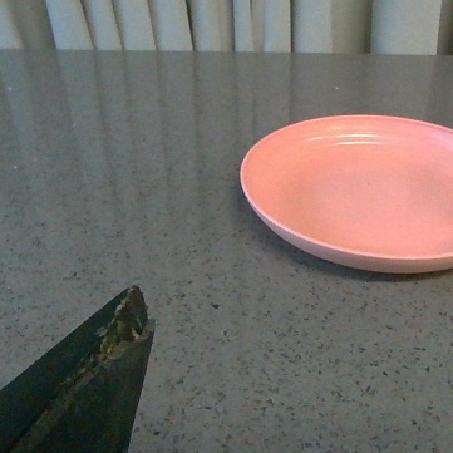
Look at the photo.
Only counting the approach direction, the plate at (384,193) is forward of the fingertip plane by 0.236 m.
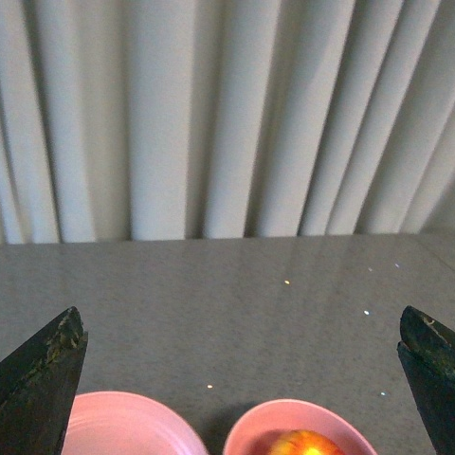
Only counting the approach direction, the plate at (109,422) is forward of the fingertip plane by 0.141 m.
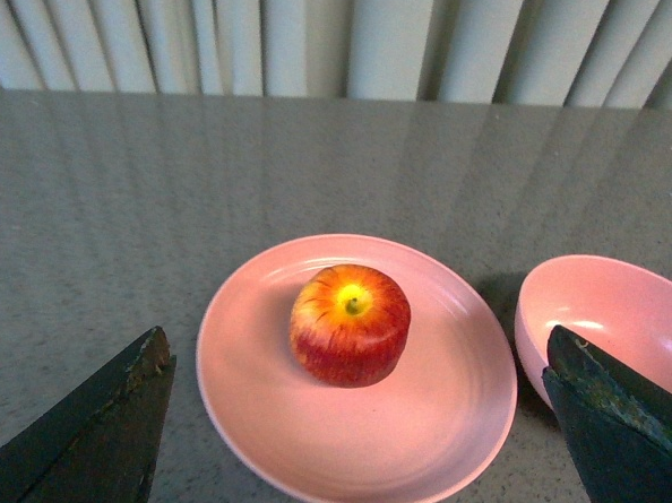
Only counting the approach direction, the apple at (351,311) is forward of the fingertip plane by 0.118 m.
